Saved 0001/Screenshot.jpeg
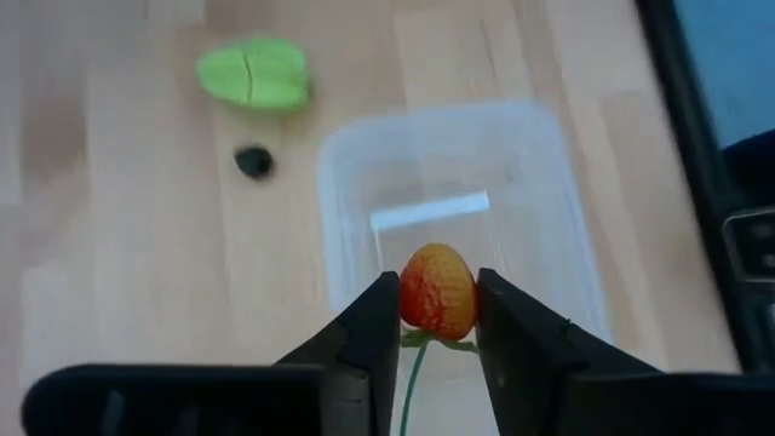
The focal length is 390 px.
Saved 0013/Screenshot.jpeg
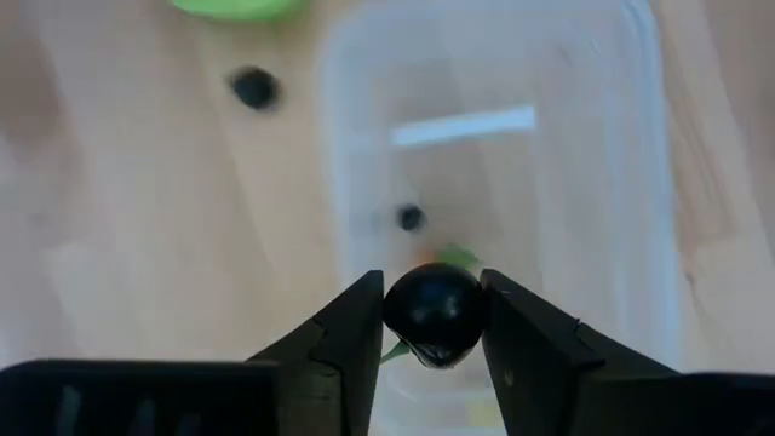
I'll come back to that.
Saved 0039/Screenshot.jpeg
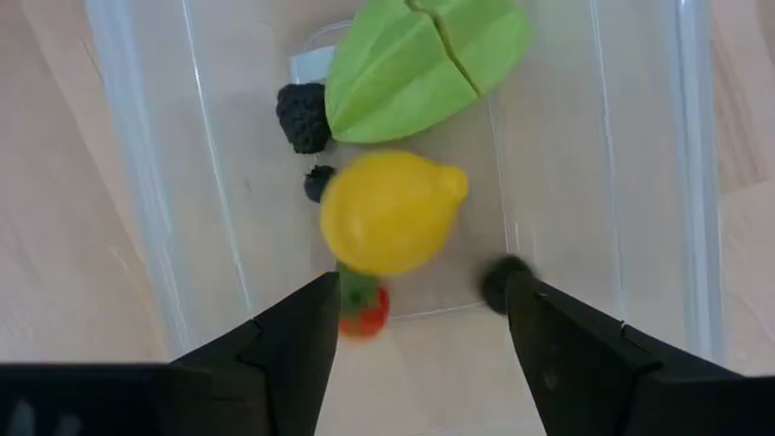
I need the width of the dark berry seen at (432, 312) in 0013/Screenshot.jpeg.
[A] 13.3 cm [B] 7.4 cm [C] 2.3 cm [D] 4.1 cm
C
